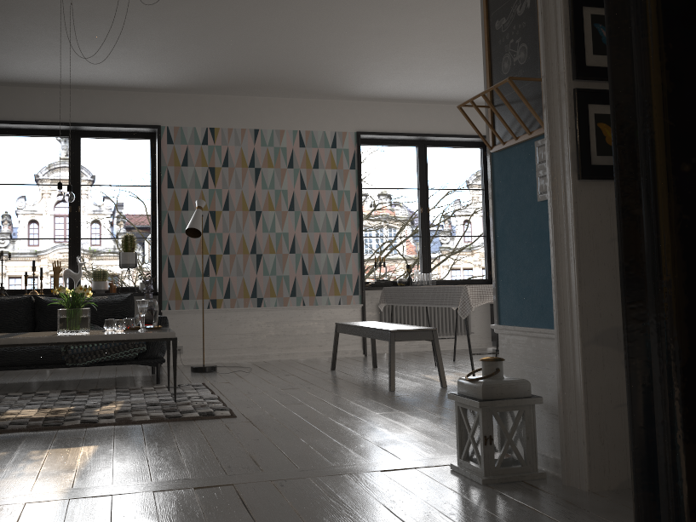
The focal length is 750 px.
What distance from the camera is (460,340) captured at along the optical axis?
945 centimetres

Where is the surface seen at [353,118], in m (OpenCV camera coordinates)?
(0.06, -1.68, 8.86)

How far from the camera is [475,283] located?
945 centimetres

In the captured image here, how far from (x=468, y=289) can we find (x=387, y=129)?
11.8 ft

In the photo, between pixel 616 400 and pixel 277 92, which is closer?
pixel 616 400

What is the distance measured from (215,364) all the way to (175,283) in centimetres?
118

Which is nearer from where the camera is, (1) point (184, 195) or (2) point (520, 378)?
(2) point (520, 378)

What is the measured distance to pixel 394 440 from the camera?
3.90 meters

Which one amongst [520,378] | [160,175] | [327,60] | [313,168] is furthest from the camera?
[313,168]

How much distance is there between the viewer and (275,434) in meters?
4.11

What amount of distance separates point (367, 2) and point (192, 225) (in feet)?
8.98

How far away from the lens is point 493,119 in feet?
11.7

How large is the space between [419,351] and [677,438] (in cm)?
883

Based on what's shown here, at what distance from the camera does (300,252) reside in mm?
8607

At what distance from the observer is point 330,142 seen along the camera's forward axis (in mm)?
8772

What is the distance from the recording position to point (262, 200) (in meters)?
8.50

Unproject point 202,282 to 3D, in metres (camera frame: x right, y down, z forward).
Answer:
(-1.45, 0.21, 7.47)

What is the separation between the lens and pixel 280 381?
6483 millimetres

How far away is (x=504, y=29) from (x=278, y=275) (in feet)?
17.8

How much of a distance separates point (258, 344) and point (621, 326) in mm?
5858

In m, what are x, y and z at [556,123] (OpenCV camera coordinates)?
(0.83, -0.55, 3.01)

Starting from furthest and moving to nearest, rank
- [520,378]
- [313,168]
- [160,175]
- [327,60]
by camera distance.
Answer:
1. [313,168]
2. [160,175]
3. [327,60]
4. [520,378]
